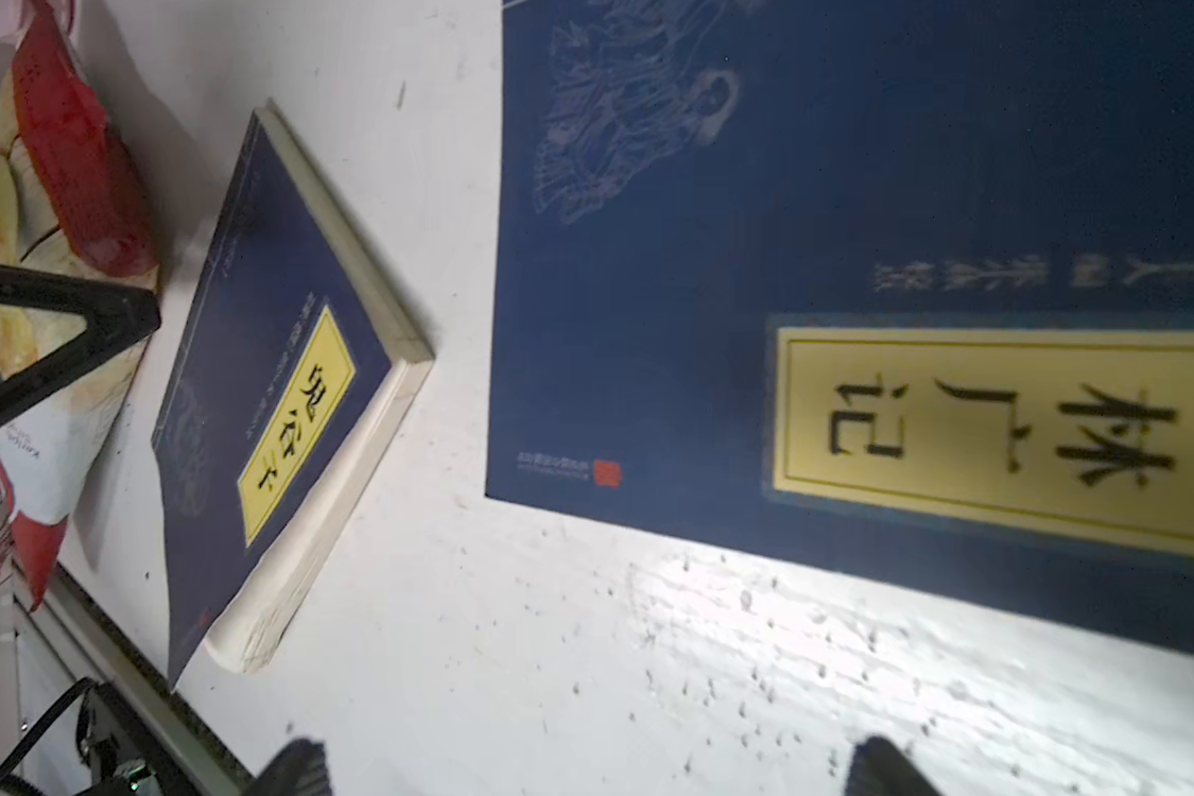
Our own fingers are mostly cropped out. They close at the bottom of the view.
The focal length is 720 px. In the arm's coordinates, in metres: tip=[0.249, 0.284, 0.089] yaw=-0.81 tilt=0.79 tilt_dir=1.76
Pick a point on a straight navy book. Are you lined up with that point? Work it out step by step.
Straight navy book: pixel (1063, 178)
Where the gripper would land if it went straight down: (826, 602)
Gap right in the picture ~ 0.041 m
Gap up in the picture ~ 0.077 m
Picture right, in the arm's axes = (cos(yaw), sin(yaw)) = (cos(-0.81), sin(-0.81)) = (0.689, -0.724)
Picture up, in the arm's axes = (-sin(yaw), cos(yaw)) = (0.724, 0.689)
Move = gap right * picture right + gap up * picture up = 0.041 * (0.689, -0.724) + 0.077 * (0.724, 0.689) = (0.084, 0.023) m
Target = tip + move = (0.249, 0.284) + (0.084, 0.023) = (0.333, 0.307) m
Length of the move = sqrt(0.084**2 + 0.023**2) = 0.087 m
Lined up (within 0.02 m)? 0.087 >= 0.02, so no
